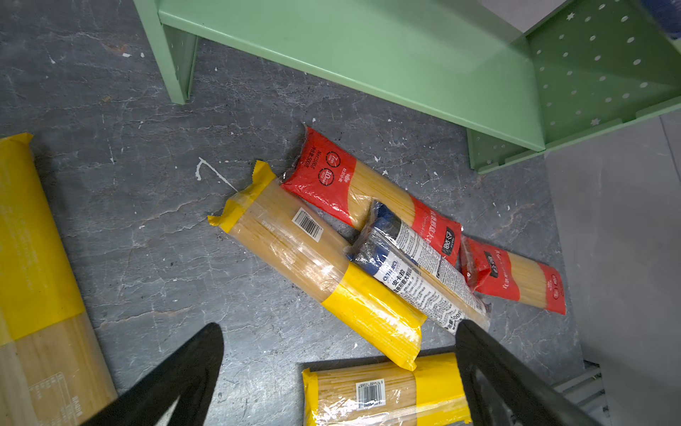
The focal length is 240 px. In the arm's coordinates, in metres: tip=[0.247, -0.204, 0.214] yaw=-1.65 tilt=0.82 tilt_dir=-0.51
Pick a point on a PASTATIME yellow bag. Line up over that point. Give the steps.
PASTATIME yellow bag: at (266, 218)
Spot straight below the gripper: (263, 295)
Offset right in the image ≈ -0.007 m
Offset up in the image ≈ 0.078 m
Image right, in the arm's axes = (cos(yaw), sin(yaw)) = (cos(-1.65), sin(-1.65)) = (-0.079, -0.997)
Image up, in the arm's axes = (-sin(yaw), cos(yaw)) = (0.997, -0.079)
Move = offset right × image right + offset up × image up = -0.007 × (-0.079, -0.997) + 0.078 × (0.997, -0.079) = (0.078, 0.001) m
Target = tip + move = (0.247, -0.204) + (0.078, 0.001) = (0.325, -0.203) m
Length of the move = √(0.078² + 0.001²) = 0.078 m
Lined up already (within 0.02 m)? 0.078 ≥ 0.02, so no
